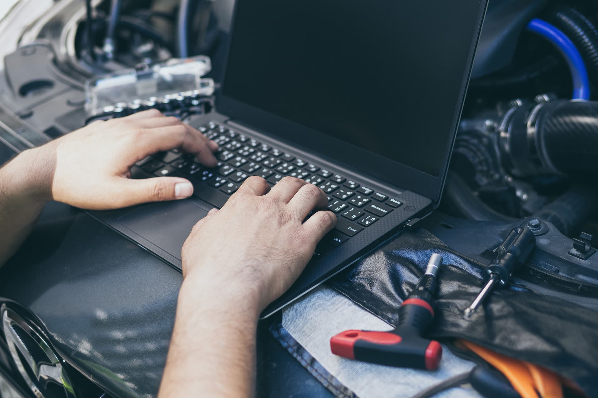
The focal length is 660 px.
Next, the distance between the t-handle tool at (404, 332) and the blue hose at (567, 55).
About 42.3 cm
Estimate the blue hose at (567, 55)'s real width, not how big it looks in the image.
About 1.7 cm
